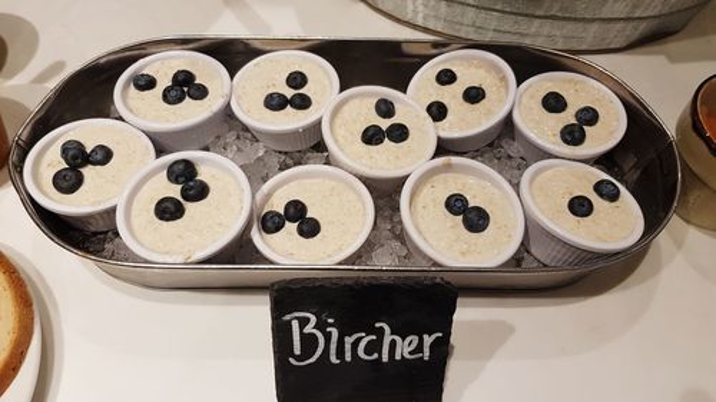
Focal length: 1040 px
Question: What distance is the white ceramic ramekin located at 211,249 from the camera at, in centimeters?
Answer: 57cm

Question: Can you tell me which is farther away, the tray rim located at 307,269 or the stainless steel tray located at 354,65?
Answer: The stainless steel tray

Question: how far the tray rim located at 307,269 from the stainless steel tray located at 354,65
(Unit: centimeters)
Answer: 17cm

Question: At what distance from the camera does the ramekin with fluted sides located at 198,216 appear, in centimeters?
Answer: 60cm

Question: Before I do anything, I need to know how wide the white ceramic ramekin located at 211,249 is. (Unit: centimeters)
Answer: 8cm

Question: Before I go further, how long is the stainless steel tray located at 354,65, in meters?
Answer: 0.41m

